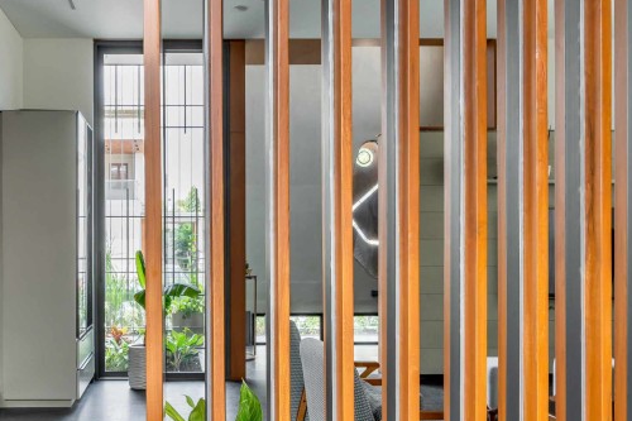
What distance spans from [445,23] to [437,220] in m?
5.36

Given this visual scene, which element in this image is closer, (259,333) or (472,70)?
(472,70)

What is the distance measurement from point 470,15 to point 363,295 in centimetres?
560

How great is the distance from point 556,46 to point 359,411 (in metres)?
1.83

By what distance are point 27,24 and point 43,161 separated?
4.42ft

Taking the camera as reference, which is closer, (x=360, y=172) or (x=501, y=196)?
(x=501, y=196)

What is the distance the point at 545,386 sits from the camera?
129 cm

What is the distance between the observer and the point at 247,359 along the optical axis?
21.0 feet

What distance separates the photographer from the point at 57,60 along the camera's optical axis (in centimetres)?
616

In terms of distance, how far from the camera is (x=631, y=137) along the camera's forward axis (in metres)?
1.33

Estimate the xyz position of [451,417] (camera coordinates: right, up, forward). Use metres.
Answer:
(0.21, -0.34, 1.26)

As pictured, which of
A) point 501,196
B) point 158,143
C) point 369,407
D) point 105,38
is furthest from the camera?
point 105,38

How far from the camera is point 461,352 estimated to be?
125 centimetres

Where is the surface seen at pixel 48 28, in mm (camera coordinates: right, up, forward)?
(-2260, 1548, 5869)

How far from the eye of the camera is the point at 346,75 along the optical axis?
4.06ft

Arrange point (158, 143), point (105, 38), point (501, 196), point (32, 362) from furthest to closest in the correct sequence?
point (105, 38), point (32, 362), point (501, 196), point (158, 143)

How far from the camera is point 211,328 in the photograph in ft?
3.66

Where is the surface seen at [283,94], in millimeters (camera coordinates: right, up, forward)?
(-60, 189, 1206)

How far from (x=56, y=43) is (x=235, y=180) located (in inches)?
80.1

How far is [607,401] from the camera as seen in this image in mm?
1274

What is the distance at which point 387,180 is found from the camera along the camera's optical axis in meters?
1.27

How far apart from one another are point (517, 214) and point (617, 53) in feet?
0.97
